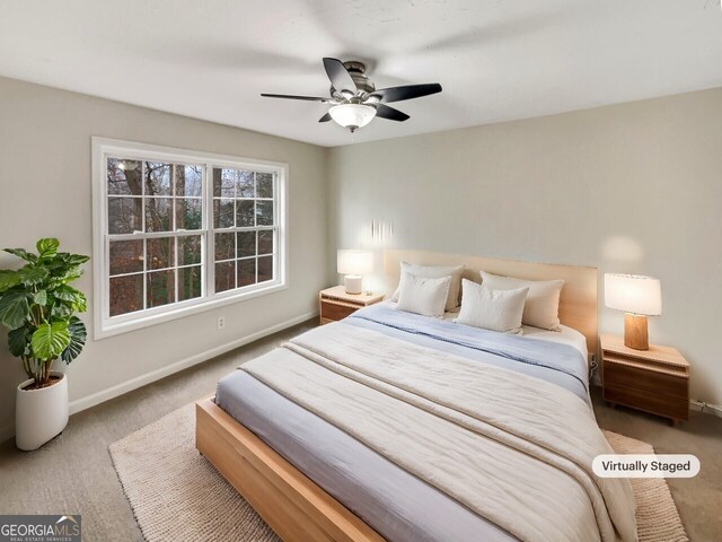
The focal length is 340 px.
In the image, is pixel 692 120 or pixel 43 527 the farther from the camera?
pixel 692 120

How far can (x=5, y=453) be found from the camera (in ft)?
6.94

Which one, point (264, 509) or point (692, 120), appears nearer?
point (264, 509)

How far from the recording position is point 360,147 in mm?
4324

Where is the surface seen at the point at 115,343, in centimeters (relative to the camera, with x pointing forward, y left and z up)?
(278, 202, -60)

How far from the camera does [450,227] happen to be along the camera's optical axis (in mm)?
3668

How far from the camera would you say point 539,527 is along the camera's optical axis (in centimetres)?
106

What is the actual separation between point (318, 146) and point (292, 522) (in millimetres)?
4170

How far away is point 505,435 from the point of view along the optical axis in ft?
4.81

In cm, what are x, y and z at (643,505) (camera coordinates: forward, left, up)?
(177, -148, -123)

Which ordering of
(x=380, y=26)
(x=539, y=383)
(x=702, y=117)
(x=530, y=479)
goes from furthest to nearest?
1. (x=702, y=117)
2. (x=539, y=383)
3. (x=380, y=26)
4. (x=530, y=479)

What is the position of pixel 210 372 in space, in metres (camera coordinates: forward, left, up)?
(3.24, 1.44, -0.97)

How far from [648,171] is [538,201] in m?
0.78

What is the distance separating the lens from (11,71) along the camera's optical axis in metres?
2.09

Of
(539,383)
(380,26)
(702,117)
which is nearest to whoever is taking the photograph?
(380,26)

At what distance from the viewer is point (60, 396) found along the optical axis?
2229 mm

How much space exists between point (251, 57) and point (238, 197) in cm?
204

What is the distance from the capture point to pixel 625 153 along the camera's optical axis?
107 inches

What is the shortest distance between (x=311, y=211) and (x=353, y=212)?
0.57 metres

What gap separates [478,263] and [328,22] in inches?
102

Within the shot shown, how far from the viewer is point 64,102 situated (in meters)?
2.40

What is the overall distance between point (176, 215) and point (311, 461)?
2.72 meters

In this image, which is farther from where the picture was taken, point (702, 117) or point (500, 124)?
point (500, 124)
